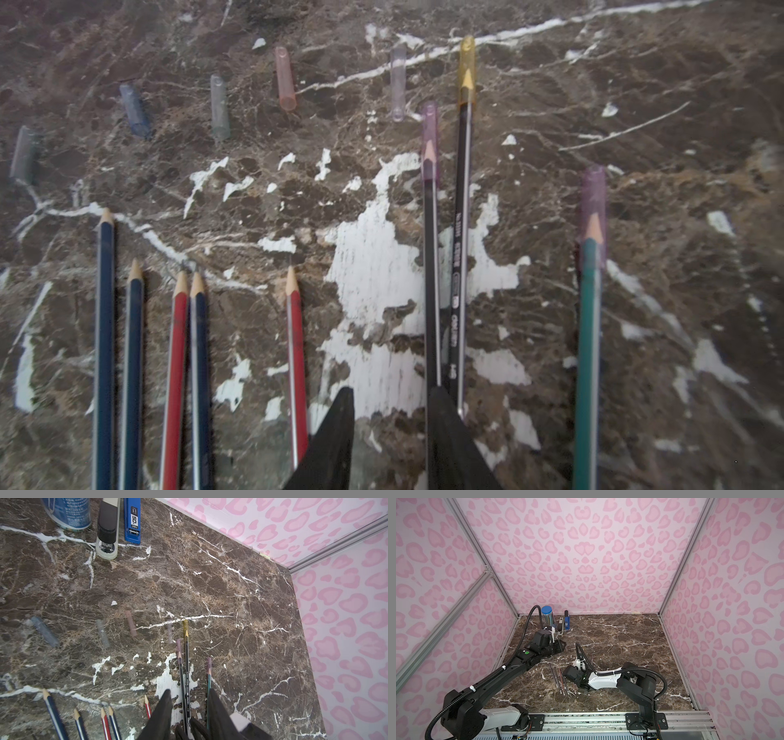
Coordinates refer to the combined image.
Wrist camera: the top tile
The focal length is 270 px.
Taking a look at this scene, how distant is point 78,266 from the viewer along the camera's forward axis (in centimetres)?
17.1

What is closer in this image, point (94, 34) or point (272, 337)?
point (272, 337)

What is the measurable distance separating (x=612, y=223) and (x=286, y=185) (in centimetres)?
17.0

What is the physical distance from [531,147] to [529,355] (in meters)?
0.097

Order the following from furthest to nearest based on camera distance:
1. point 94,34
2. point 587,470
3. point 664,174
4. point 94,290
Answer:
1. point 94,34
2. point 94,290
3. point 664,174
4. point 587,470

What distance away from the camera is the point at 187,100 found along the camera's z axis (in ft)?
0.648

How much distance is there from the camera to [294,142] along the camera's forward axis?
0.561ft

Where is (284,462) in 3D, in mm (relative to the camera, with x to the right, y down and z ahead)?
(-46, 90, 122)

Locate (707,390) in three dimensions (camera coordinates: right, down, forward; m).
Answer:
(0.123, 0.052, 0.105)

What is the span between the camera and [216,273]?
0.154 metres

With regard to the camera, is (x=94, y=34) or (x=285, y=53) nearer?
(x=285, y=53)

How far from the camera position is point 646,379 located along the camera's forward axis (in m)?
0.109

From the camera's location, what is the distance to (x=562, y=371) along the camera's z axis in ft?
0.376

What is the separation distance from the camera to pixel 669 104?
0.139m

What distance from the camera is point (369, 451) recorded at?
0.118m

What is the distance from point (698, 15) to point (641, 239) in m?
0.130

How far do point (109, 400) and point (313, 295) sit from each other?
11.5 centimetres

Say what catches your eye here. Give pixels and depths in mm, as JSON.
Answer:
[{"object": "yellow cover", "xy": [467, 72], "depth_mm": 158}, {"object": "purple cover", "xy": [430, 140], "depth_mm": 149}, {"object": "green pencil", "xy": [587, 339], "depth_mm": 112}, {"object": "red pencil", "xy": [295, 339], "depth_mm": 131}]
